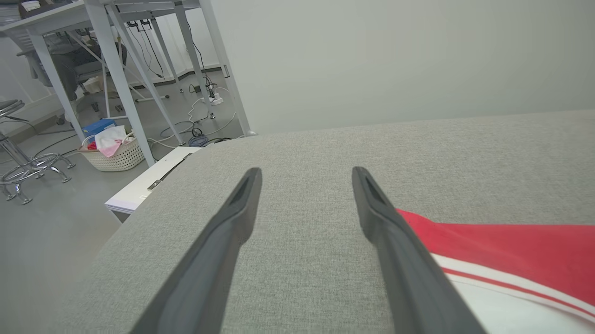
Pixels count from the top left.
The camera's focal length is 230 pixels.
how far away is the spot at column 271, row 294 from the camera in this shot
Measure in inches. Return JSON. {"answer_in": 7.8}
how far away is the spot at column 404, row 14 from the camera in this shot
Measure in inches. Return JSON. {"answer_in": 19.7}
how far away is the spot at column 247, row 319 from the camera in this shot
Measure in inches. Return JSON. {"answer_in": 7.3}
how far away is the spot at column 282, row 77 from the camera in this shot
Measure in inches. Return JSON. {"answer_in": 24.9}
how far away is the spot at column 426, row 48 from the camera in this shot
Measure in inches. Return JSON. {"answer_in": 21.1}
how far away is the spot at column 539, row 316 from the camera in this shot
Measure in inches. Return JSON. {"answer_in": 5.2}
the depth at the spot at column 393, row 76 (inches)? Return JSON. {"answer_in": 23.0}
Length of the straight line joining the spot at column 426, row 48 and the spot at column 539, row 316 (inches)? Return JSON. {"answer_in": 22.3}
